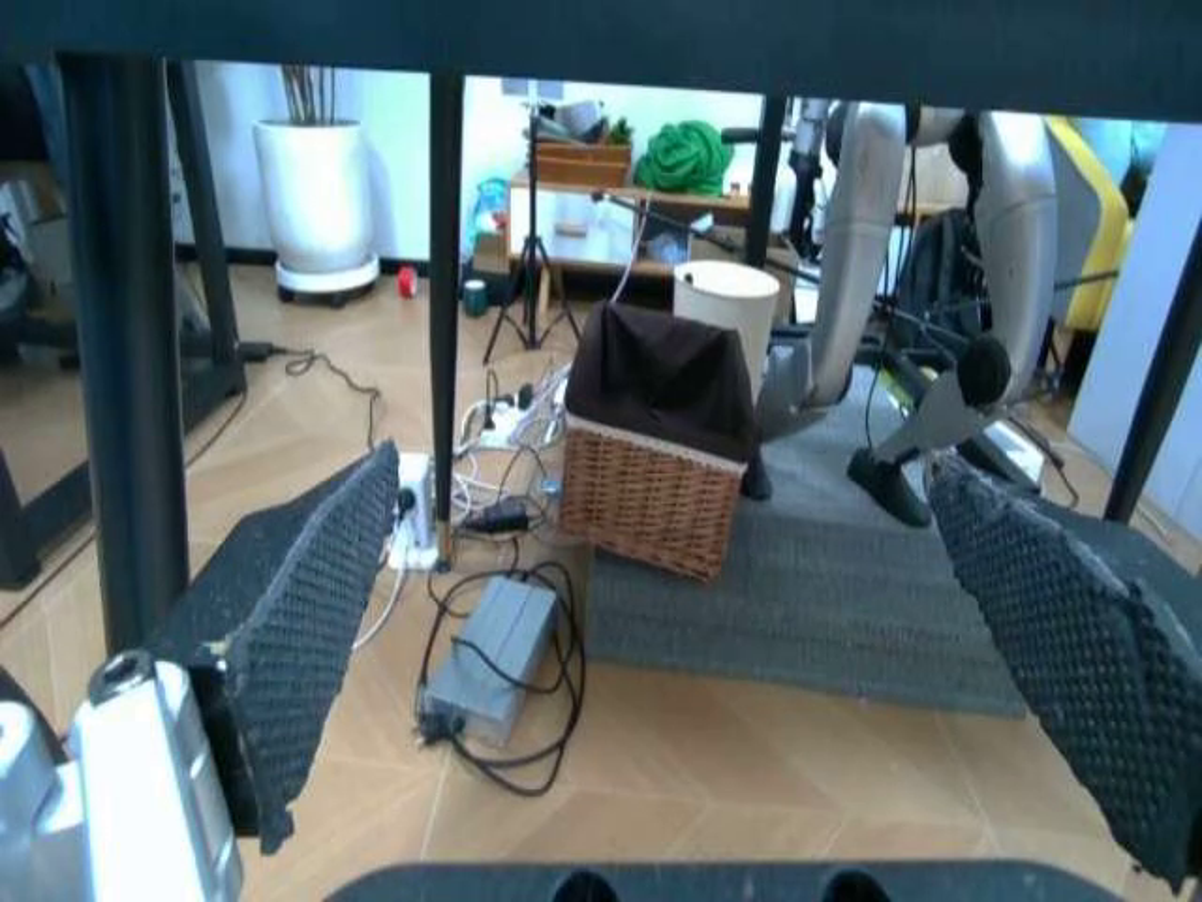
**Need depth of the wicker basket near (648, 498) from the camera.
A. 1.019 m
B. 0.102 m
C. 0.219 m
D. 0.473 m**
A

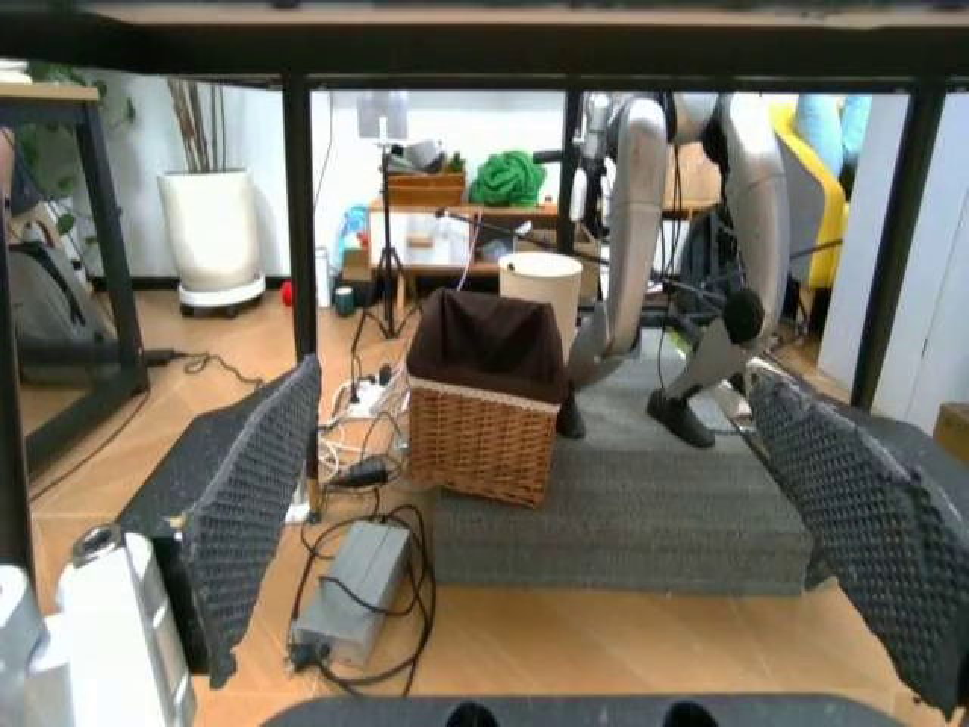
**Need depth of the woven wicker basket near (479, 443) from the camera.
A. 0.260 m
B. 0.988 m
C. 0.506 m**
B

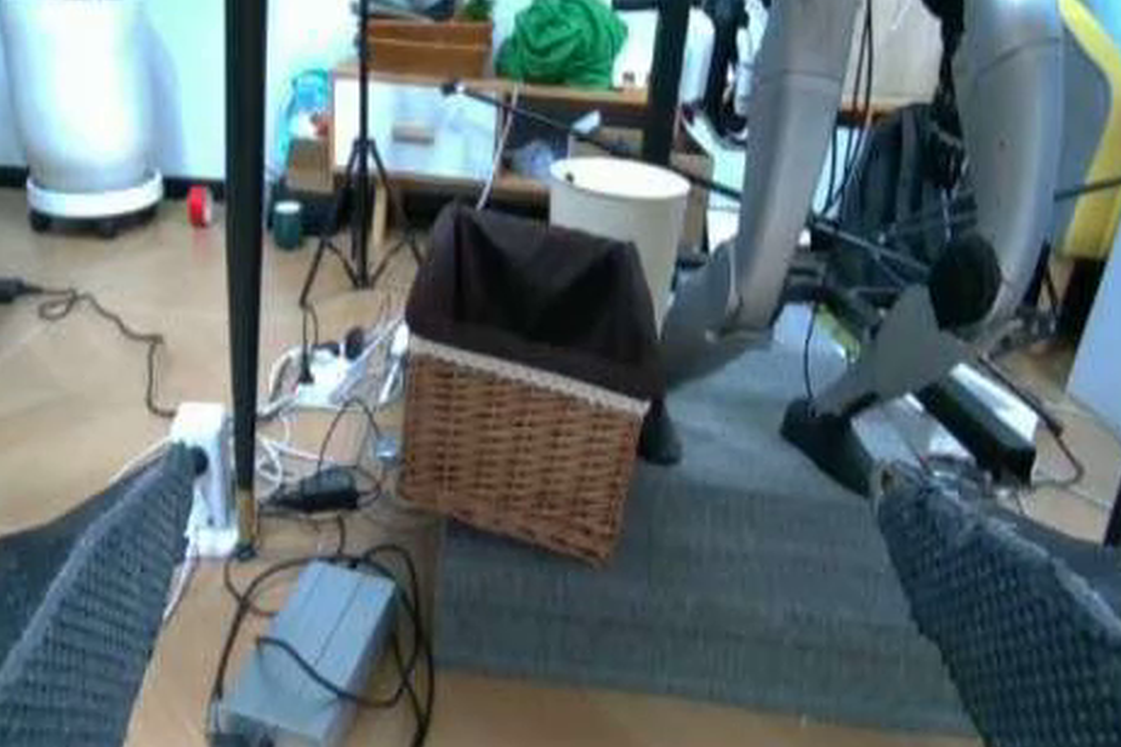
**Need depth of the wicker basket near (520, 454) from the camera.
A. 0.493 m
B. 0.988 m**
B

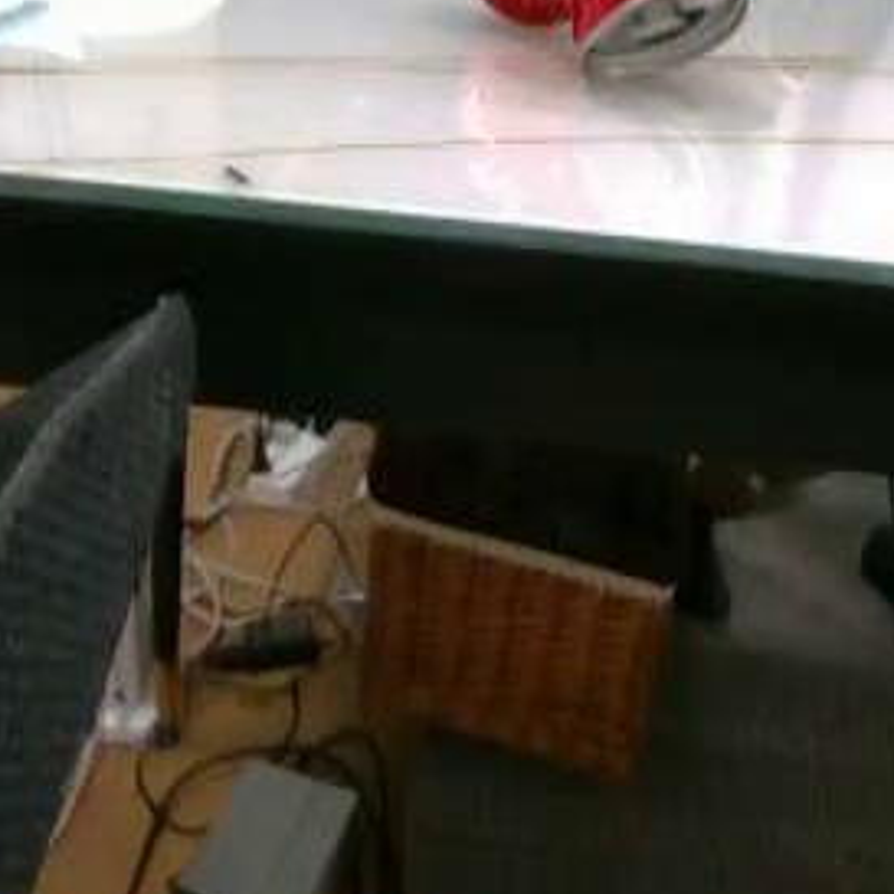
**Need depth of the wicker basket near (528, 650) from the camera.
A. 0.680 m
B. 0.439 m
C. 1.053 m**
C

